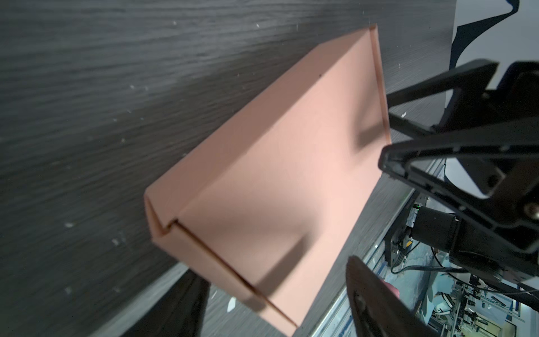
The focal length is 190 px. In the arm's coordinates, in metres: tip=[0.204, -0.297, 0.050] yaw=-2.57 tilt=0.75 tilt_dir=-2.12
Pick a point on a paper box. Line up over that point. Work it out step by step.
Paper box: pixel (253, 209)
Going straight down, the gripper lands at: (274, 269)
Gap right in the picture: about -0.013 m
Gap up in the picture: about 0.035 m
Picture right, in the arm's axes = (cos(yaw), sin(yaw)) = (cos(-2.57), sin(-2.57)) = (-0.841, -0.541)
Picture up, in the arm's axes = (-sin(yaw), cos(yaw)) = (0.541, -0.841)
Move = gap right * picture right + gap up * picture up = -0.013 * (-0.841, -0.541) + 0.035 * (0.541, -0.841) = (0.030, -0.022) m
Target = tip + move = (0.204, -0.297) + (0.030, -0.022) = (0.234, -0.319) m
Distance to move = sqrt(0.030^2 + (-0.022)^2) = 0.037 m
Lined up to begin with (within 0.02 m)? 0.037 >= 0.02, so no
